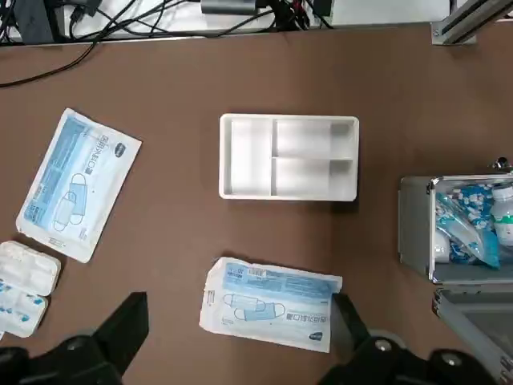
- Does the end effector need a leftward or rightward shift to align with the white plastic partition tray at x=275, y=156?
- Right
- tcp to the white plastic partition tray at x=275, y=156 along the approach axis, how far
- About 41.7 centimetres
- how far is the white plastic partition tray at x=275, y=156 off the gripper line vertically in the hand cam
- Up: 7.1 centimetres
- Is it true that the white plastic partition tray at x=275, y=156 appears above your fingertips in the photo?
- Yes
